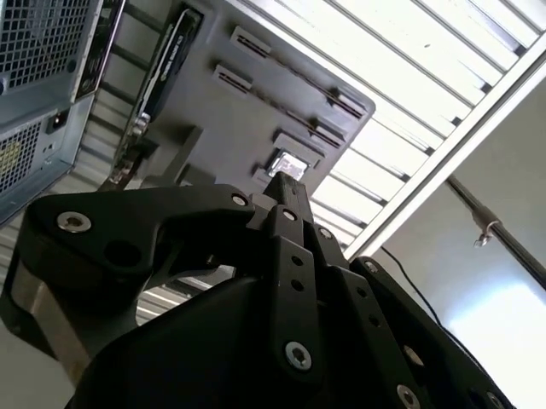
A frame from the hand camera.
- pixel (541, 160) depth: 49.7 inches
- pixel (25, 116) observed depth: 9.2 inches
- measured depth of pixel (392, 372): 2.7 inches
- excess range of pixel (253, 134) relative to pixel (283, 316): 11.4 inches
